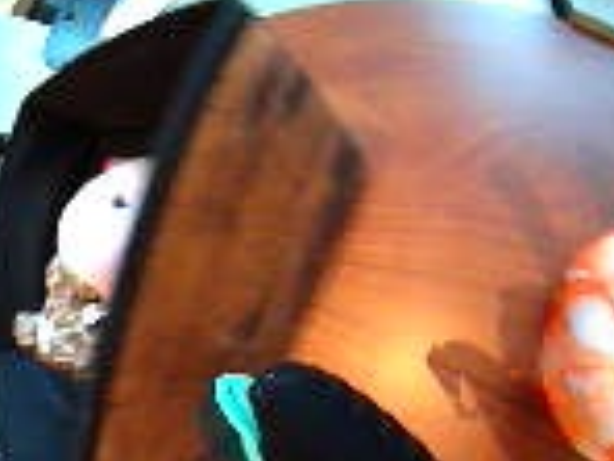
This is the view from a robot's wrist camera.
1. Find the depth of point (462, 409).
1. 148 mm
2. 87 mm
1
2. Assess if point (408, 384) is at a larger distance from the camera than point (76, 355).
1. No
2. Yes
1
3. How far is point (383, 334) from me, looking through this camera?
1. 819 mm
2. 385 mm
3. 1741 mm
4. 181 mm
4
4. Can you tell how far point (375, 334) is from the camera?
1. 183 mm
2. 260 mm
1
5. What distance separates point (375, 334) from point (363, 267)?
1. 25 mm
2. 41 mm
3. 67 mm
2
